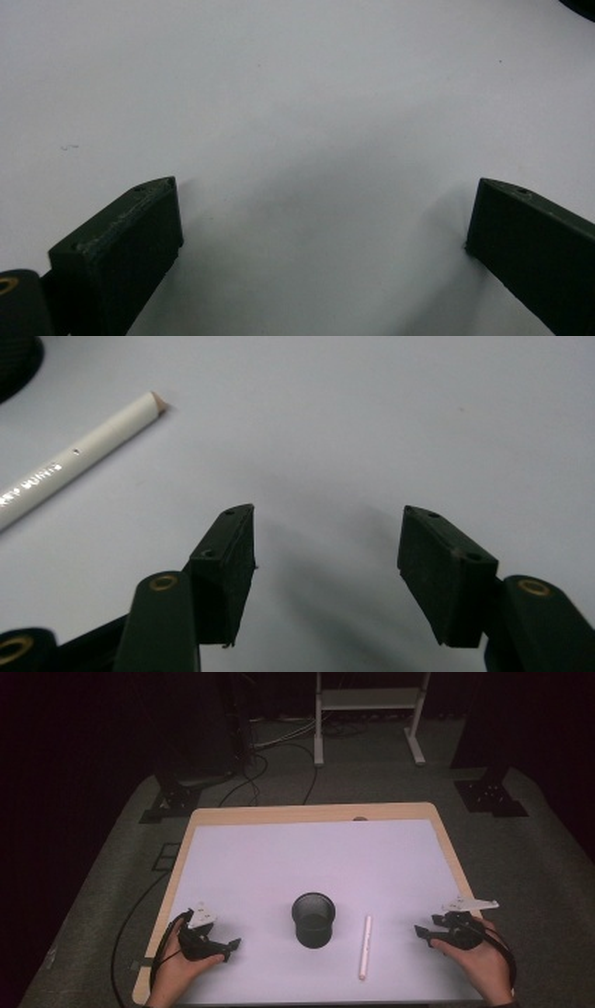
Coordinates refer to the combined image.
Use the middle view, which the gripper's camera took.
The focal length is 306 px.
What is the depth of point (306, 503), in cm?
13.9
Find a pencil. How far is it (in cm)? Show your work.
Pixel: (69, 465)
Opposite edges: (69, 448), (85, 470)
Span in the image = √((85 − 69)² + (470 − 448)²) = 27 px
Physical span ≈ 1.2 cm
Distance from the camera = focal length × physical span / span in the image = 306 × 1.2 / 27 = 13.6 cm
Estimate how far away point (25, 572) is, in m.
0.132
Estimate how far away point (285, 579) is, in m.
0.124
